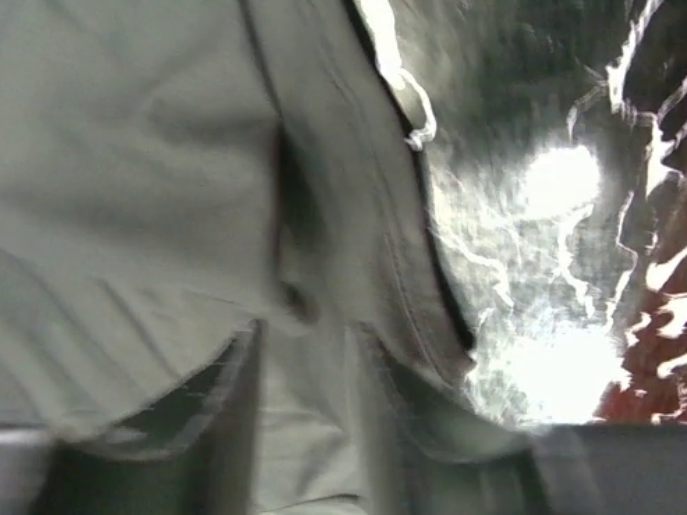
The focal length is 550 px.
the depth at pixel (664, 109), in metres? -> 0.139 metres
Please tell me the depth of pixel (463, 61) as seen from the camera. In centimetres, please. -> 14.7 centimetres
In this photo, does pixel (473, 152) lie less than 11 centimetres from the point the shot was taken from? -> no
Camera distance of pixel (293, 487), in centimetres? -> 31.8 centimetres
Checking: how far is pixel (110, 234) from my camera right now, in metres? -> 0.208 metres
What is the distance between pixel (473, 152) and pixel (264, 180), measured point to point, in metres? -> 0.067 metres
